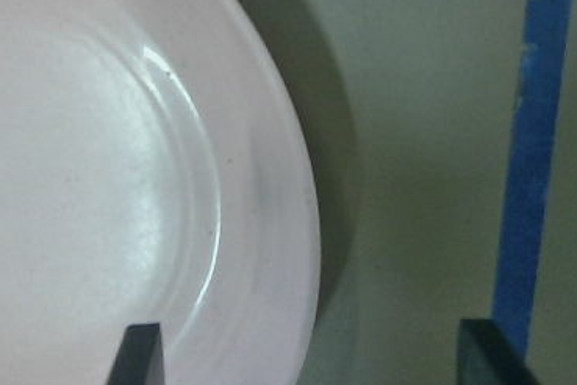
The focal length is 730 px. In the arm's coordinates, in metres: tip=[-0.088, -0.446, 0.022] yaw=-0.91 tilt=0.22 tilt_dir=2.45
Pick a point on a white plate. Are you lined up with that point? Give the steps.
White plate: pixel (25, 141)
Spot straight below the gripper: (320, 314)
Gap right in the picture ≈ -0.085 m
Gap up in the picture ≈ 0.038 m
Picture right, in the arm's axes = (cos(yaw), sin(yaw)) = (cos(-0.91), sin(-0.91)) = (0.614, -0.790)
Picture up, in the arm's axes = (-sin(yaw), cos(yaw)) = (0.790, 0.614)
Move = gap right × picture right + gap up × picture up = -0.085 × (0.614, -0.790) + 0.038 × (0.790, 0.614) = (-0.022, 0.090) m
Goal = tip + move = (-0.088, -0.446) + (-0.022, 0.090) = (-0.110, -0.356) m
Length of the move = √((-0.022)² + 0.090²) = 0.093 m
Lined up (within 0.02 m)? 0.093 ≥ 0.02, so no
